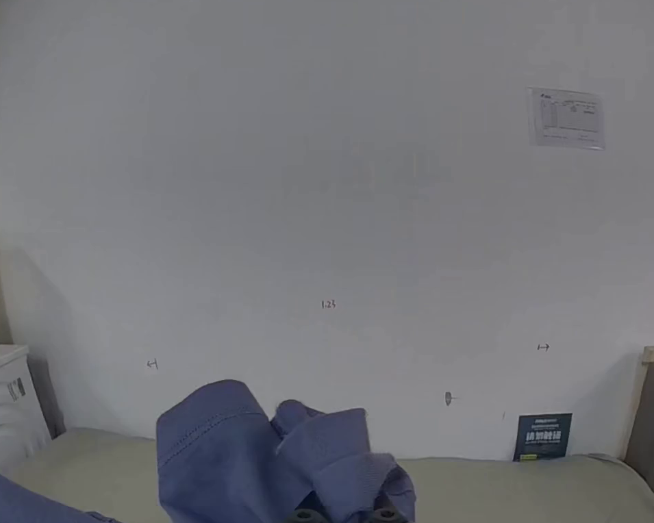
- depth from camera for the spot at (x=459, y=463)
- Approximately 98.6 cm.
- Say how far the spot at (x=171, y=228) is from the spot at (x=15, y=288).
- It's about 94.7 cm.
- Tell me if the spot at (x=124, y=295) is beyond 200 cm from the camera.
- no
